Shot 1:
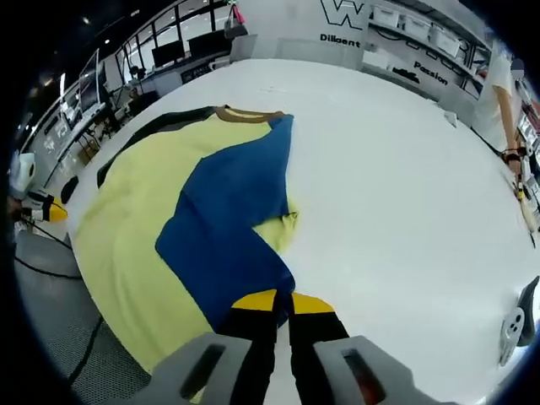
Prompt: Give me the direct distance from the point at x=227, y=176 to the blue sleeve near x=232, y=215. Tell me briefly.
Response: Somewhere around 5.2 centimetres.

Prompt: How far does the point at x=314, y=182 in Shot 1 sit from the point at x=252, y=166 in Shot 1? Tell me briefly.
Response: About 7.7 centimetres apart.

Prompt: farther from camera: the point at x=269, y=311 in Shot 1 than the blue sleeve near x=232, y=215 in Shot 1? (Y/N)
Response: N

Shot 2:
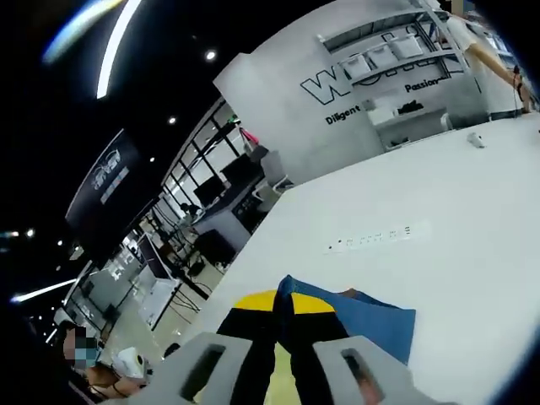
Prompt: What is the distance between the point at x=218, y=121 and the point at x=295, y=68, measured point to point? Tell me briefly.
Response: Somewhere around 212.0 centimetres.

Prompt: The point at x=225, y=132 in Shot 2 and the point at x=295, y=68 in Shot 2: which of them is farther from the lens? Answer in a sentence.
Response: The point at x=225, y=132 in Shot 2 is further away.

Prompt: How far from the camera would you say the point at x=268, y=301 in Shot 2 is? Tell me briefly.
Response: 9.2 centimetres, roughly.

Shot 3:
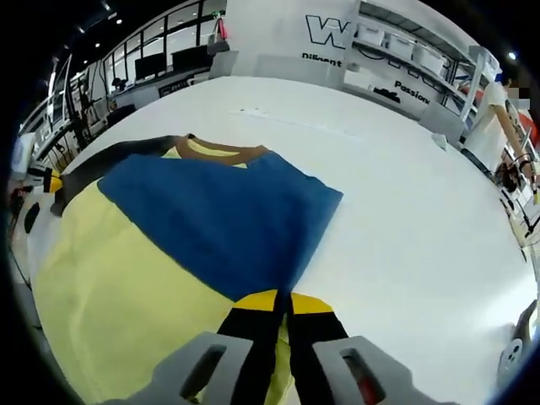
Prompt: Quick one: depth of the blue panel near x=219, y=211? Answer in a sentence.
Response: I'd estimate 14.9 centimetres.

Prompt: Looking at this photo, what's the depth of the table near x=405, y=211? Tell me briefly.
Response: Estimated at 19.0 centimetres.

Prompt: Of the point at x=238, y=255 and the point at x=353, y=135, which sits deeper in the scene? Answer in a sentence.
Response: The farther one is the point at x=353, y=135.

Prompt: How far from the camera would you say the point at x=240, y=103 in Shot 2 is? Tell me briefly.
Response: Maybe 238.3 centimetres.

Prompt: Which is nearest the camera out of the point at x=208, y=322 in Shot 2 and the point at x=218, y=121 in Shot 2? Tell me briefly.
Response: Should be the point at x=208, y=322 in Shot 2.

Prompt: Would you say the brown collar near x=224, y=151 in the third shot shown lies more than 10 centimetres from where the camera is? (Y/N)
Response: Y

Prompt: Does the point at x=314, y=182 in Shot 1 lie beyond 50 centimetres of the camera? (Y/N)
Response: N

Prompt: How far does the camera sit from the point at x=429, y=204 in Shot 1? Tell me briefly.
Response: 19.3 centimetres, roughly.

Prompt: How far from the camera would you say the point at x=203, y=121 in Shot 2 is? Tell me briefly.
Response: Depth: 333.9 centimetres.

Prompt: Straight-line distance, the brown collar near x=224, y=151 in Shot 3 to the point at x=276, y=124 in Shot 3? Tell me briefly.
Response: Somewhere around 13.4 centimetres.

